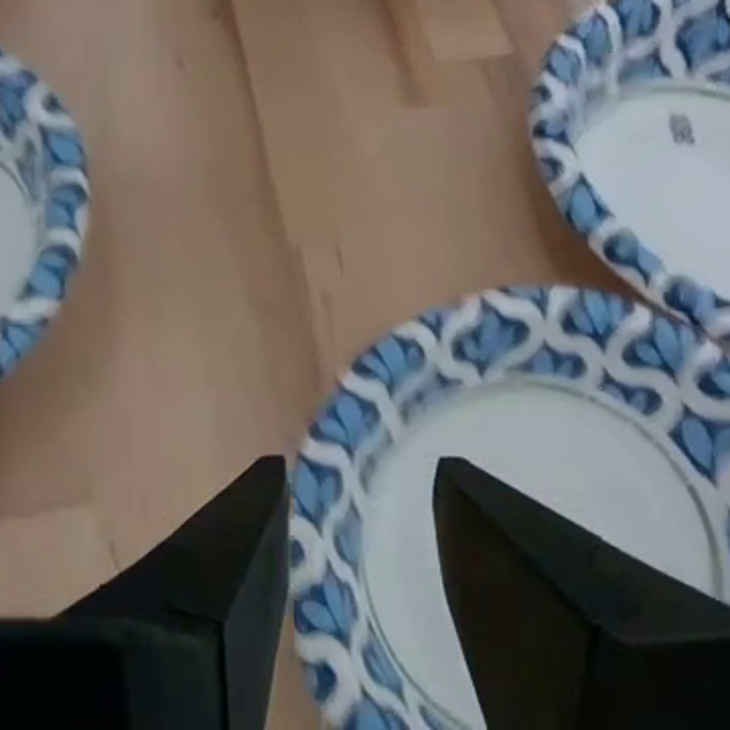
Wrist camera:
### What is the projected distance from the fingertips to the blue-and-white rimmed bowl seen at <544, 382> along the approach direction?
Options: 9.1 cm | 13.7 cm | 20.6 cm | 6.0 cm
13.7 cm

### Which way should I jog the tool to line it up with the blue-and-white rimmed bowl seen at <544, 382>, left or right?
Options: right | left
right

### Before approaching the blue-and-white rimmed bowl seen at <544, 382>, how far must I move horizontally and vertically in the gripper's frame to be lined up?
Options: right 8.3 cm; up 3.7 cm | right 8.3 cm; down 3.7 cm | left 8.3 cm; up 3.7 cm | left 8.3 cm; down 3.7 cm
right 8.3 cm; down 3.7 cm

